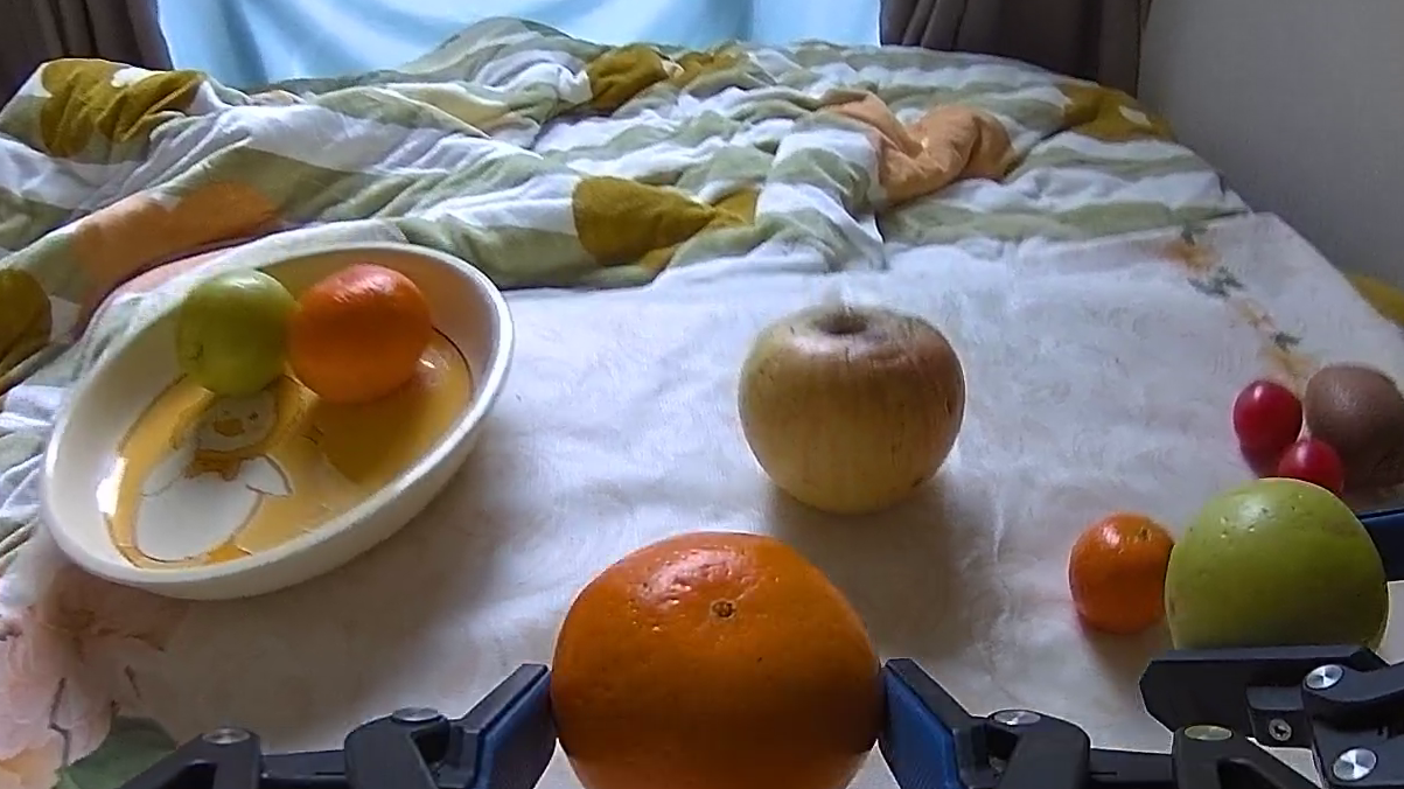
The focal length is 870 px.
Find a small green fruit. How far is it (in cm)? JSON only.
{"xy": [234, 326], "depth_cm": 29.4}
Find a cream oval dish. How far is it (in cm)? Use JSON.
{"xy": [170, 531], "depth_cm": 26.7}
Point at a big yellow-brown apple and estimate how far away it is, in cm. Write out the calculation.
Pixel: (850, 409)
Endpoints: (738, 399), (961, 421)
Size in pixels = √((961 - 738)² + (421 - 399)²) = 224 px
Physical size ≈ 6.8 cm
Depth = focal length × physical size / size in pixels = 870 × 6.8 / 224 = 26.4 cm
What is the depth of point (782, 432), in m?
0.253
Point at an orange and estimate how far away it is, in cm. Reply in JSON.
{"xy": [363, 329], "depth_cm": 29.0}
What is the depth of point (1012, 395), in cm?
32.2
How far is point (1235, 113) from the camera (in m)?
0.982
